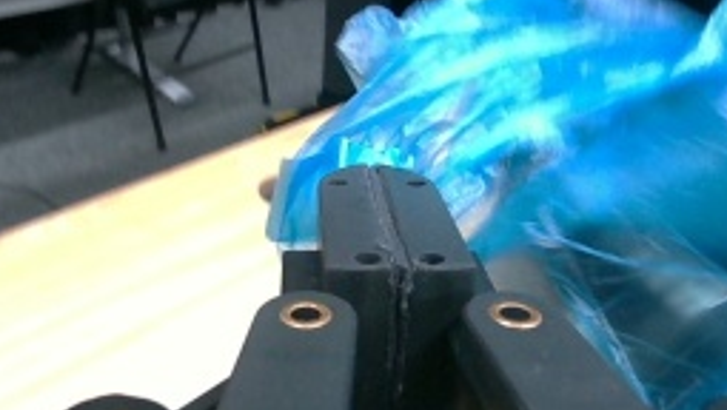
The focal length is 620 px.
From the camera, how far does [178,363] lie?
1.250 ft

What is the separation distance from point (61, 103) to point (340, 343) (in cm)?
204.7

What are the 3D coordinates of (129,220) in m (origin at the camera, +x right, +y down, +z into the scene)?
(-0.188, 0.013, 0.484)

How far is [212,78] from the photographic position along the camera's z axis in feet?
6.981

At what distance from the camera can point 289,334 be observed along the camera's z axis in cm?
7.0

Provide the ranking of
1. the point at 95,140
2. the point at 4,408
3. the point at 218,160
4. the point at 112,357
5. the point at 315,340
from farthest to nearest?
the point at 95,140, the point at 218,160, the point at 112,357, the point at 4,408, the point at 315,340

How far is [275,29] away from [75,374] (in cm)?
231.9

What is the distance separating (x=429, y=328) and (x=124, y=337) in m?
0.356

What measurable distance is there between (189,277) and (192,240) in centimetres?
4.2

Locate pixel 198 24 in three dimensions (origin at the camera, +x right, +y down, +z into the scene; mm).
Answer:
(-641, -700, 2346)

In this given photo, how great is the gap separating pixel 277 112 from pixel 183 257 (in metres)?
1.559

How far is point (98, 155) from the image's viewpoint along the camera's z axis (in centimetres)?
166.5

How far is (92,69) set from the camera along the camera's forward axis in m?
2.055

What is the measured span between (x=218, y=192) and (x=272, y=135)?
0.111 metres

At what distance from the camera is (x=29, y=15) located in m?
2.012

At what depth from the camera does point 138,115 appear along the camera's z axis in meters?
1.867

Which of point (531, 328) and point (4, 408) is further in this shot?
point (4, 408)

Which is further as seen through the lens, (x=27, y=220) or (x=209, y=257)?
(x=27, y=220)

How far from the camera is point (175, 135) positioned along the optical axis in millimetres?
1808

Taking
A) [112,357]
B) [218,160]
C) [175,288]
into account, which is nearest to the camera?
[112,357]

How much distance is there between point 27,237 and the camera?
0.451m

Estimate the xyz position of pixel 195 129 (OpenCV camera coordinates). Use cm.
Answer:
(-51.2, -22.9, 184.2)

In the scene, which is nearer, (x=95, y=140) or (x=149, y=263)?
(x=149, y=263)
